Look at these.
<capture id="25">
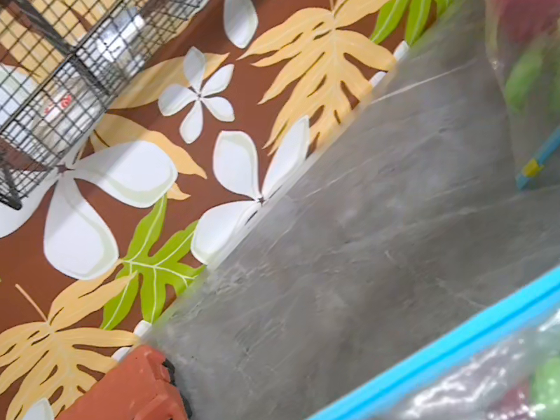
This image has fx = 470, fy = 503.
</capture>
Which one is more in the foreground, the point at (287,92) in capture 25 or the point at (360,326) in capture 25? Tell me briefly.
The point at (360,326) in capture 25 is closer.
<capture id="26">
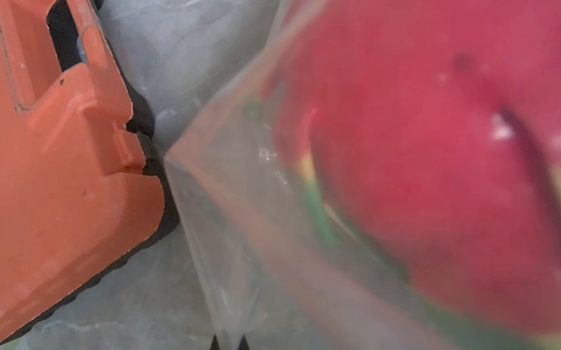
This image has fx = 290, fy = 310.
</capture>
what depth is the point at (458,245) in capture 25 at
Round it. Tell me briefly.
Approximately 48 cm.
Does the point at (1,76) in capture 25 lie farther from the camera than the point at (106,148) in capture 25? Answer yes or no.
no
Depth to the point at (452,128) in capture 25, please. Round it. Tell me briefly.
Estimated at 57 cm.
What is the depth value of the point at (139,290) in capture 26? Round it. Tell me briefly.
17 cm, roughly.
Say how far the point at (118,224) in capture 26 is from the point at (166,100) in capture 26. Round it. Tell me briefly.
About 9 cm apart.
